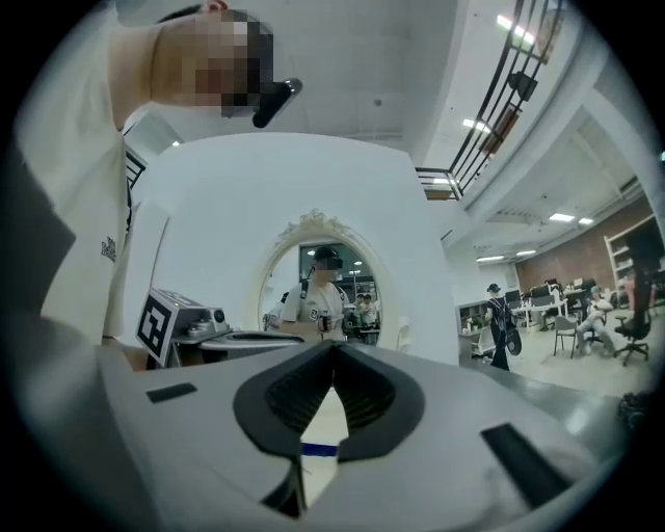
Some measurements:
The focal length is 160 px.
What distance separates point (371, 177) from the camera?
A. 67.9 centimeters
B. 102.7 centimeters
A
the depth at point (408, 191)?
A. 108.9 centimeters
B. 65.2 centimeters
B
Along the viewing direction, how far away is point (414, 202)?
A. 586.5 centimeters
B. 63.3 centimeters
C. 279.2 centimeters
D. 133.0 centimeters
B
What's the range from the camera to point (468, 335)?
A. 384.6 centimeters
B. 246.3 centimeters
B
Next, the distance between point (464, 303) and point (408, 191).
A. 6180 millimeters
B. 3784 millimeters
B
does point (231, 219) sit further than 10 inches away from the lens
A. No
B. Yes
B
